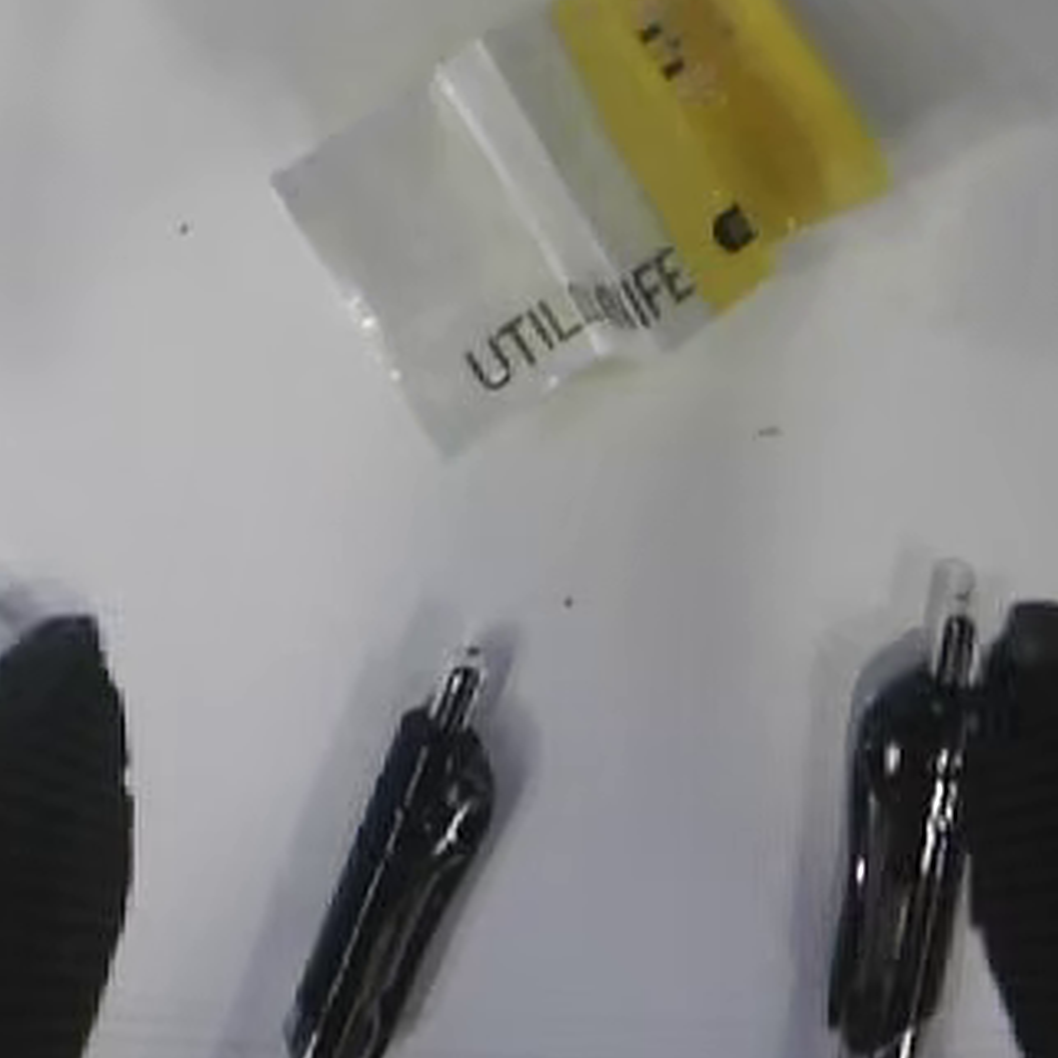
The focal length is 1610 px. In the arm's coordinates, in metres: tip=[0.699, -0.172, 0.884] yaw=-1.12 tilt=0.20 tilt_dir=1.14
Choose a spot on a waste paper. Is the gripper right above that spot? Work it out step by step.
Waste paper: pixel (586, 182)
Where the gripper would land: (602, 375)
Error right in the image ~ -0.001 m
Error up in the image ~ 0.025 m
Image right, in the arm's axes = (cos(yaw), sin(yaw)) = (cos(-1.12), sin(-1.12)) = (0.436, -0.900)
Image up, in the arm's axes = (-sin(yaw), cos(yaw)) = (0.900, 0.436)
Move = error right * image right + error up * image up = -0.001 * (0.436, -0.900) + 0.025 * (0.900, 0.436) = (0.022, 0.012) m
New position = tip + move = (0.699, -0.172) + (0.022, 0.012) = (0.721, -0.160) m
Distance to move = sqrt(0.022**2 + 0.012**2) = 0.025 m
Lined up (within 0.02 m)? 0.025 >= 0.02, so no
